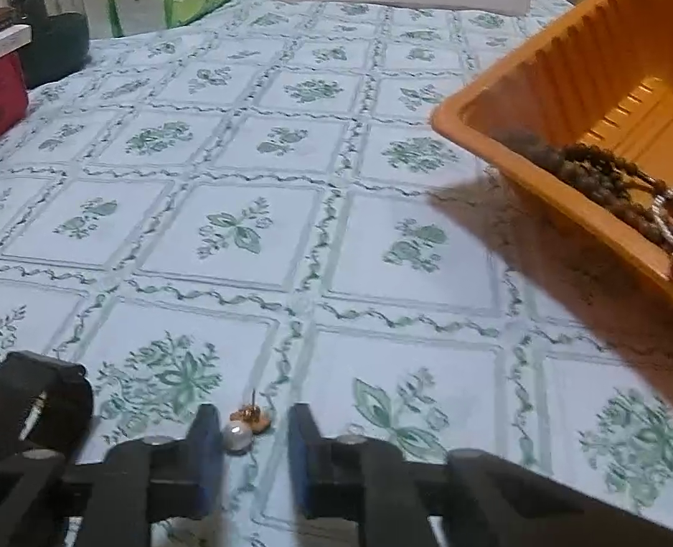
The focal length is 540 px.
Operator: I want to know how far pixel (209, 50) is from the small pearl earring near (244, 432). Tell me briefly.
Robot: About 16.6 inches.
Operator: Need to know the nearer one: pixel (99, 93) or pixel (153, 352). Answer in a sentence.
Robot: Pixel (153, 352) is nearer the lens.
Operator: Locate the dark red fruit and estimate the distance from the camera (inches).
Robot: No dark red fruit in view, so I can't say.
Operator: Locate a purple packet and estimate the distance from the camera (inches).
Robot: This image doesn't seem to have a purple packet in it.
